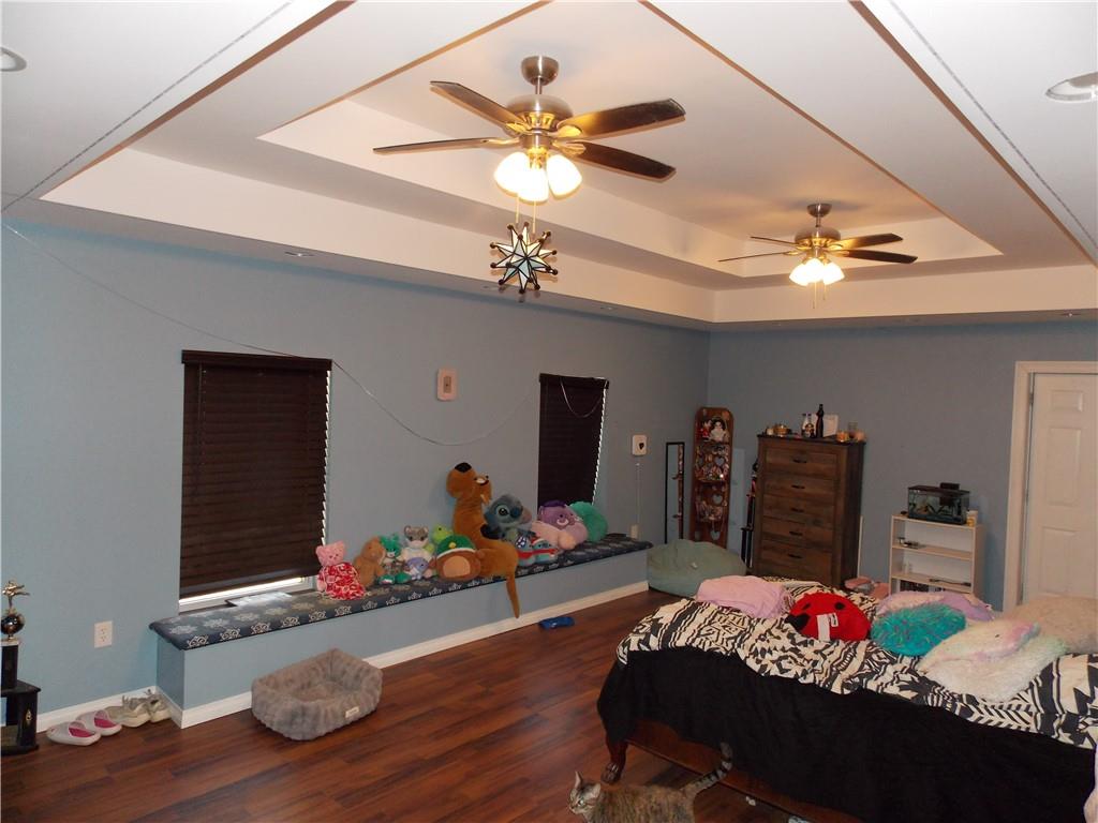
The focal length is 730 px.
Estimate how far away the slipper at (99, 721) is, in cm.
358.3
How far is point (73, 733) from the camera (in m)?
3.458
